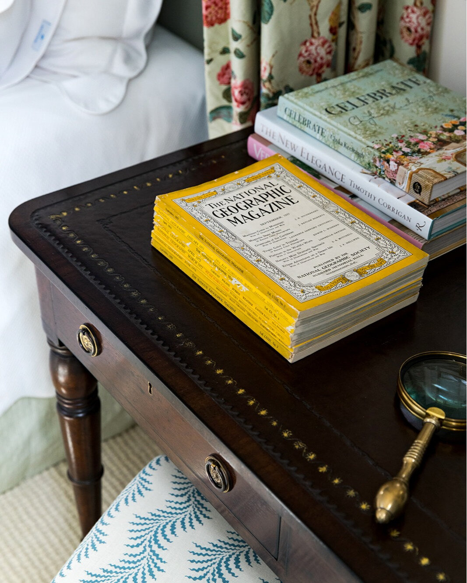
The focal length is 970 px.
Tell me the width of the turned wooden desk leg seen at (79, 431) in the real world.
0.06 m
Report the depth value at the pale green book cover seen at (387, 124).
1.32 m
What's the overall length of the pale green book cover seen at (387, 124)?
0.26 m
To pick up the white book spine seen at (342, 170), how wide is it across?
0.04 m
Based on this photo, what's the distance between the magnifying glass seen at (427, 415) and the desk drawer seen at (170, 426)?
0.32 m
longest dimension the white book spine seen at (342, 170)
0.28 m
